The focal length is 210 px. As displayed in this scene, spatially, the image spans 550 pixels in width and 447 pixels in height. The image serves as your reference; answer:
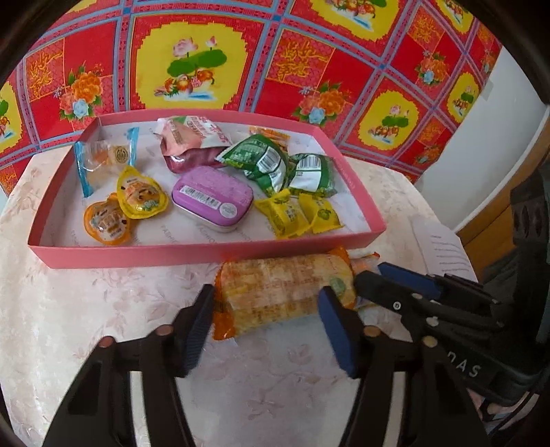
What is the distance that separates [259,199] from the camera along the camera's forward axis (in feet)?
0.597

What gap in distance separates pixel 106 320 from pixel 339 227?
0.190 meters

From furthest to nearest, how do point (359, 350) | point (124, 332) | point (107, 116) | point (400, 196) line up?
point (400, 196) > point (107, 116) > point (124, 332) > point (359, 350)

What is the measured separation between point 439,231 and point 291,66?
30.7cm

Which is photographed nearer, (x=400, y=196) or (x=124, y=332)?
(x=124, y=332)

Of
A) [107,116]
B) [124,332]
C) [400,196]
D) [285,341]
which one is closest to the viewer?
[124,332]

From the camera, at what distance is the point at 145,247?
10.0cm

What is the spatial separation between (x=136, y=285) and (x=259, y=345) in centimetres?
8.6

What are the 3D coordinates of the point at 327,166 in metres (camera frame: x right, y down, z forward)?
(0.060, -0.066, 0.193)

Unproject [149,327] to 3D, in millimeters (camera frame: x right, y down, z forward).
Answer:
(-69, 55, 102)

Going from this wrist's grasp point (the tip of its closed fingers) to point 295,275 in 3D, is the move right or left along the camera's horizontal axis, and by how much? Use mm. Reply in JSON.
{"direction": "right", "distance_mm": 18}

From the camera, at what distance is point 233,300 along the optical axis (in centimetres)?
11.0

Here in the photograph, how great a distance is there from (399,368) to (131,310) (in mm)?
142

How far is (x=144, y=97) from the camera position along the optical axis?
6.38 inches

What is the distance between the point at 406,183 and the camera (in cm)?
31.9

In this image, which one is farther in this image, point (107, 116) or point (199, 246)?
point (107, 116)

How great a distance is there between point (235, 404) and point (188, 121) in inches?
9.06

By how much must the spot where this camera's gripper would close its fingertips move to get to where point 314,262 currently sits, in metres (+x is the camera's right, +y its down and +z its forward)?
(0.032, -0.016, 0.005)

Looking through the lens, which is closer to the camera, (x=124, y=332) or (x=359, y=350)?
(x=359, y=350)

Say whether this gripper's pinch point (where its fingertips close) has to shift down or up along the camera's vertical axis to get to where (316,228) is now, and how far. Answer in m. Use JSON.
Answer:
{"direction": "up", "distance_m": 0.040}

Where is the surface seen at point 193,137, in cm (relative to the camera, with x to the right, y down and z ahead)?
(-6.3, -8.5, 16.2)

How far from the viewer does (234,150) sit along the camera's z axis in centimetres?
16.3

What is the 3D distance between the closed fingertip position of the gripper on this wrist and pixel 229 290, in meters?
0.027

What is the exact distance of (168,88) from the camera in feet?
0.537

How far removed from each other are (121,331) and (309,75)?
0.290 metres

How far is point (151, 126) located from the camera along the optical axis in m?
0.188

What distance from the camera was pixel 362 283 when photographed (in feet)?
0.420
